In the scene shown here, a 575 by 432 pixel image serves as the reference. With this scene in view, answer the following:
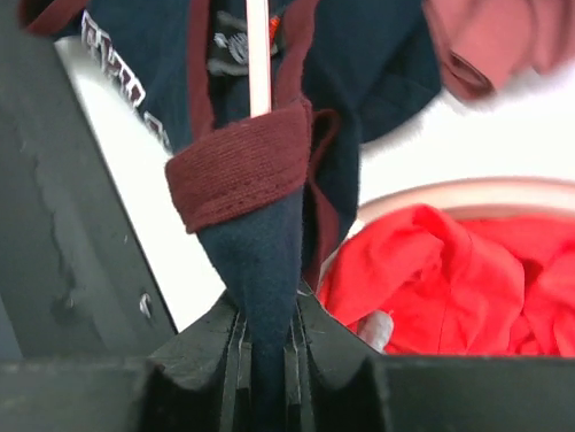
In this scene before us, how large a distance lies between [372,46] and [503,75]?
0.110 metres

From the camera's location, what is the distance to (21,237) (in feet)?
1.332

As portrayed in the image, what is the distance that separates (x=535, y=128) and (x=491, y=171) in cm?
6.2

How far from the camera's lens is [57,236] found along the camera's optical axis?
1.337 feet

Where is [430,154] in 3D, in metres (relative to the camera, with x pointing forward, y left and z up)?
(0.429, -0.135, 0.058)

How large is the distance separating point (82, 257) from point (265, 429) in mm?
365

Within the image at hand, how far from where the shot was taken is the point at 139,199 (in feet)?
1.359

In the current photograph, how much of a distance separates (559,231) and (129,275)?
1.160 ft

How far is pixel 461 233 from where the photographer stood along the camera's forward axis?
325mm

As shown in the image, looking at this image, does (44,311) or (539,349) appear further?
(44,311)

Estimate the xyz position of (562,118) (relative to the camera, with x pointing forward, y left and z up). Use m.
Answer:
(0.439, -0.264, 0.093)

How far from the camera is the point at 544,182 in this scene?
1.045ft

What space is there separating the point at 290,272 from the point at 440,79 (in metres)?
0.347

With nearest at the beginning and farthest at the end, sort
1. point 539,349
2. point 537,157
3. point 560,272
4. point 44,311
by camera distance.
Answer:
point 560,272 → point 539,349 → point 44,311 → point 537,157

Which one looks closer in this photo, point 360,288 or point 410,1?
point 360,288

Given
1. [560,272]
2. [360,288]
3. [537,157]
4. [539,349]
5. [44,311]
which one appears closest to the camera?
[360,288]

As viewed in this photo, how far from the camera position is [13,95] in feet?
1.373

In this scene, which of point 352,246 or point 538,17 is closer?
point 352,246

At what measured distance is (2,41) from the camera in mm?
423

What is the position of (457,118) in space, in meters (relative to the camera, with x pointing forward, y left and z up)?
(0.434, -0.161, 0.092)

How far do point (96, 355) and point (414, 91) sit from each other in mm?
362

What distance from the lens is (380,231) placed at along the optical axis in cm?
31.0

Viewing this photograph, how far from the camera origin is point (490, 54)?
14.80 inches
